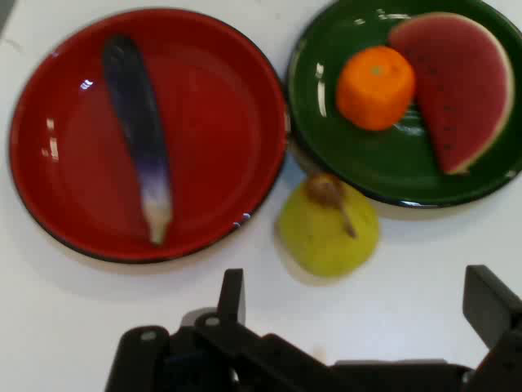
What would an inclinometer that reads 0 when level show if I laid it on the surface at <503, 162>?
30 deg.
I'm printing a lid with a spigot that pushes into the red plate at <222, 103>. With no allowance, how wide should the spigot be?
22.8 cm.
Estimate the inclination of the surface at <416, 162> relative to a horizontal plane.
3 deg.
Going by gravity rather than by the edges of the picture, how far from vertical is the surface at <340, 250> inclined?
33 deg.
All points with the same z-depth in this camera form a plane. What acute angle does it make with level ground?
20 deg.
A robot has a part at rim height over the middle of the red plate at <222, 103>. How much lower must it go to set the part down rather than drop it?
3.5 cm.
